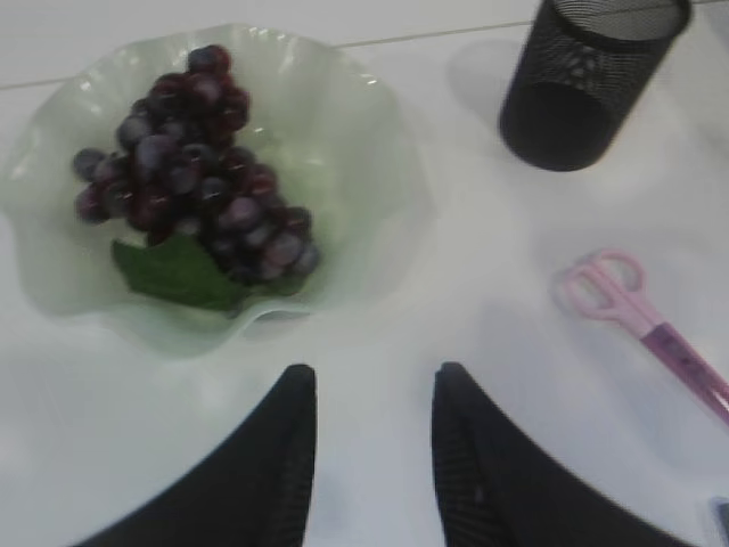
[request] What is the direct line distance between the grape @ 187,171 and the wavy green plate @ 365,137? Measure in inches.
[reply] 4.5 inches.
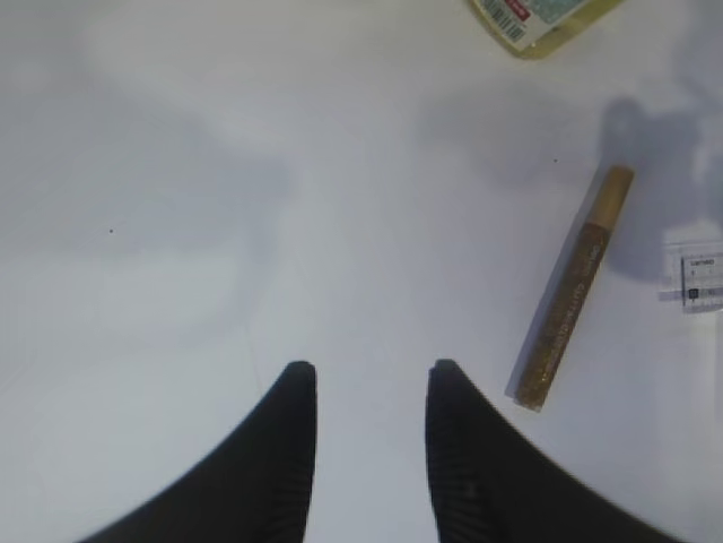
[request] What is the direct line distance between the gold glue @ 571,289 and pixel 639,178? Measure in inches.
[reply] 2.8 inches.
